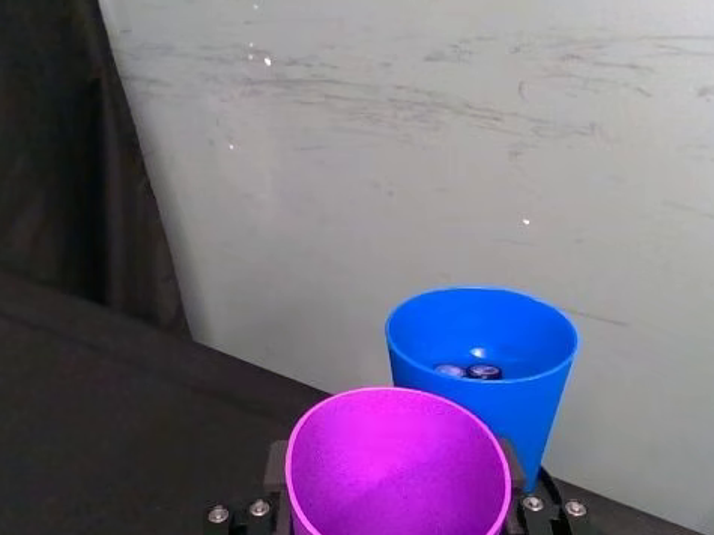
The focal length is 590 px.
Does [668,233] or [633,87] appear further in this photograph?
[668,233]

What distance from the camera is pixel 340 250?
757 millimetres

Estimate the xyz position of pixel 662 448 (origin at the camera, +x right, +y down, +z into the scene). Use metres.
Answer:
(0.319, 0.190, 0.619)

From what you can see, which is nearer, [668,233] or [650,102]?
[650,102]

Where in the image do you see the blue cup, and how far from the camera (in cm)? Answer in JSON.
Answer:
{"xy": [483, 362], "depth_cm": 23.3}

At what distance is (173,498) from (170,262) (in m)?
0.558

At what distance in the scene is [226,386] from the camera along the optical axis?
457mm

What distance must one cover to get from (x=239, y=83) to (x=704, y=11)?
0.497m

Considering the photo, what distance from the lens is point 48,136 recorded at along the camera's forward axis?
2.489 ft

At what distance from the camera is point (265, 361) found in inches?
38.02

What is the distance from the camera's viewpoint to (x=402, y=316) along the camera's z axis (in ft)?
0.716

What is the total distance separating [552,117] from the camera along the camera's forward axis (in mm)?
532

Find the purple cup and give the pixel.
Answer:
(394, 487)

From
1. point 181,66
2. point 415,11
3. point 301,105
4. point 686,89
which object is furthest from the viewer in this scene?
point 181,66

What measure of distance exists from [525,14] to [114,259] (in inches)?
26.58

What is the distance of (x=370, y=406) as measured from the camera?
0.159 metres

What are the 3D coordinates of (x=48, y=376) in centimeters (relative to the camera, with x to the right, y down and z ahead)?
(-25.5, 9.0, 48.2)

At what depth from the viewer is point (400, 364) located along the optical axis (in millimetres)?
184

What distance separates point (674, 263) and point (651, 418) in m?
0.181
